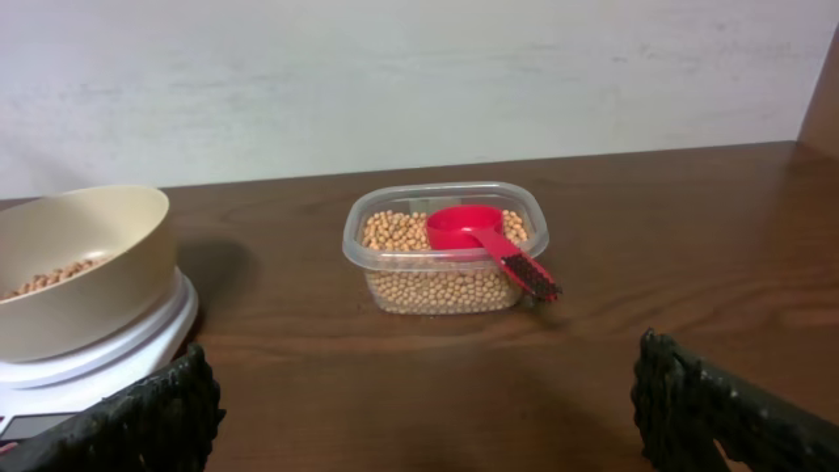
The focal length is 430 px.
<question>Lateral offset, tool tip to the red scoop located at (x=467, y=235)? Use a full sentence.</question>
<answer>With respect to the gripper tips, the lateral displacement of the red scoop located at (x=467, y=235) is 3.7 cm right.</answer>
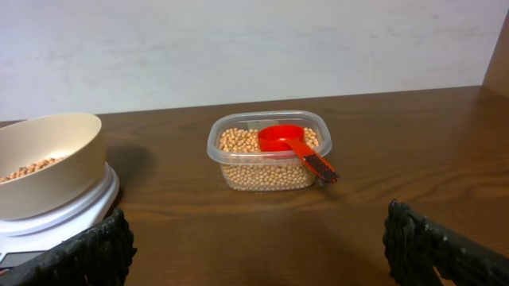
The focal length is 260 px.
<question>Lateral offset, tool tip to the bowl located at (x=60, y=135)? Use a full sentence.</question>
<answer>With respect to the gripper tips, the lateral displacement of the bowl located at (x=60, y=135) is 28.1 cm left.</answer>
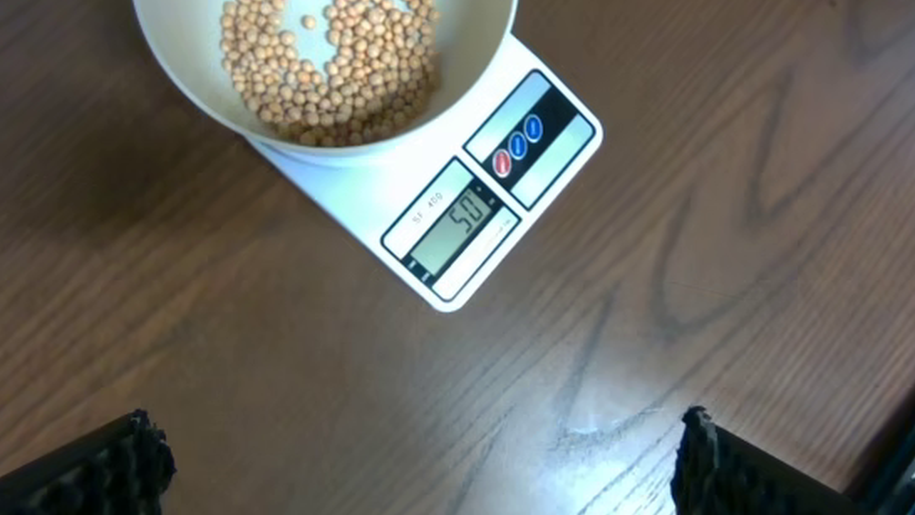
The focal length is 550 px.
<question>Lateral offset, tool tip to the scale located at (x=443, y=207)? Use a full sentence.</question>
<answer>With respect to the gripper tips, the lateral displacement of the scale located at (x=443, y=207) is 1.0 cm right.</answer>
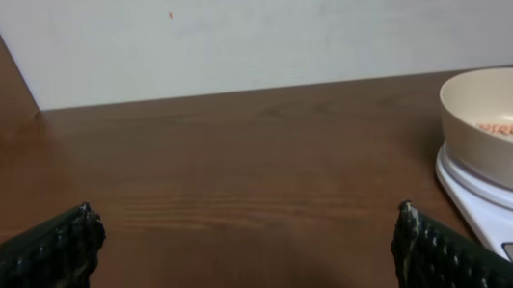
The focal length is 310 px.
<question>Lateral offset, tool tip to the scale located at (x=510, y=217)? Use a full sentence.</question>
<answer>With respect to the gripper tips, the lateral displacement of the scale located at (x=510, y=217) is 23.7 cm right.</answer>
